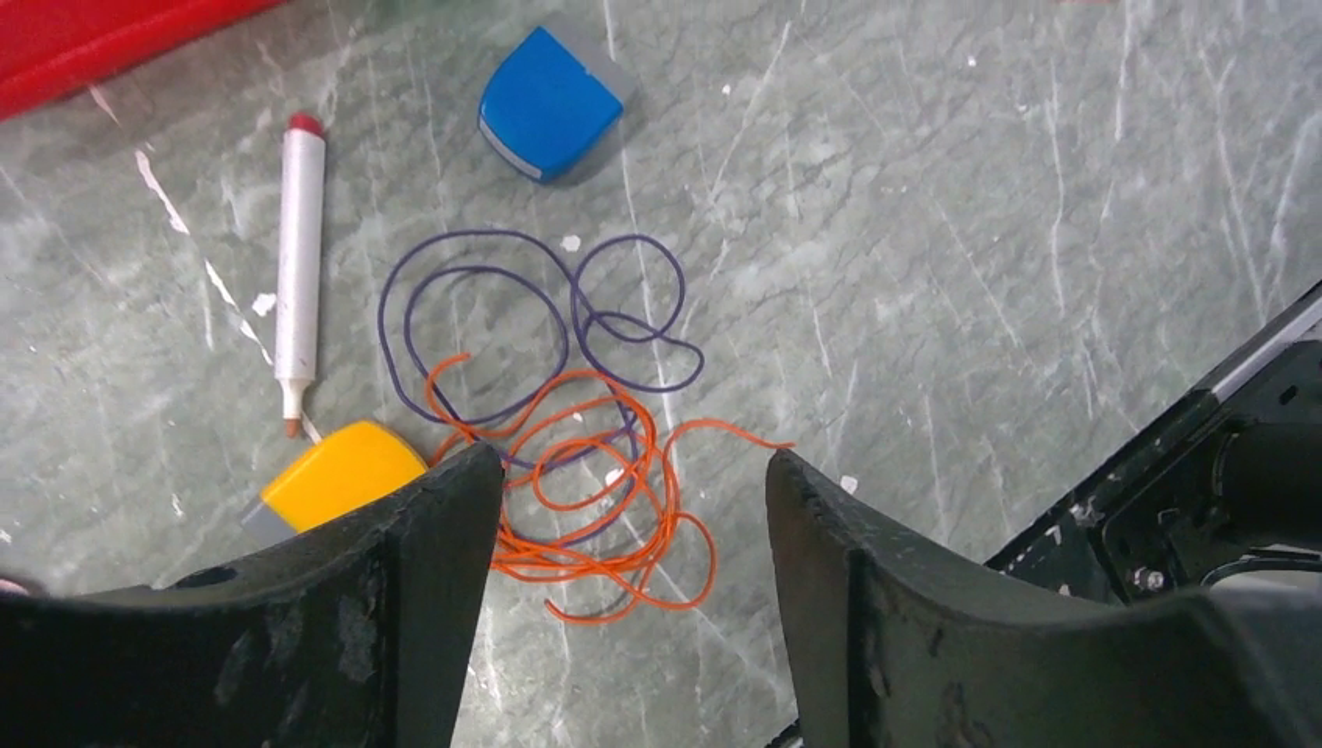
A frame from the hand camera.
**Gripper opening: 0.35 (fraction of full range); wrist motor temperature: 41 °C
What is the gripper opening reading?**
0.35 of full range

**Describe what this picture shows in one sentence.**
A dark two-fingered gripper is open above a scratched grey-green surface with tangled orange and purple cords, a white marker with a red end, and a blue and a yellow object lying on it.

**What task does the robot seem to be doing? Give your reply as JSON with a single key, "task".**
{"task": "possibly picking up items from a cluttered table"}

**Does a 100 millimetres opening suffice to grasp the blue block at (546, 106) across its width? True or false?**
True.

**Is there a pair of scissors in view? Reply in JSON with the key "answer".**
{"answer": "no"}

